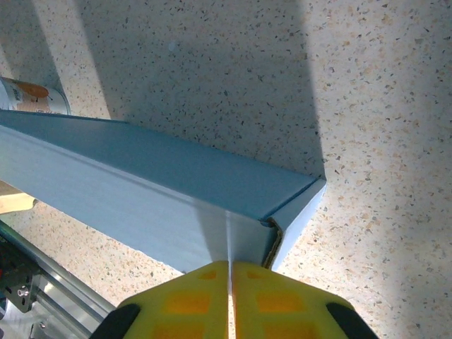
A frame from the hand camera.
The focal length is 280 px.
Query: For the can at (x=19, y=95) to reach the box at (x=188, y=204), which vertical direction in the image does it need to move?
A. down B. up
Result: A.
Query: is the can at (x=19, y=95) sitting to the right of the fingers?
A. Yes B. No
Result: B.
Query: If the gripper picked up the can at (x=19, y=95), would it bring it closer to the camera or farther from the camera to place it at the box at (x=188, y=204)?
A. closer B. farther
Result: A.
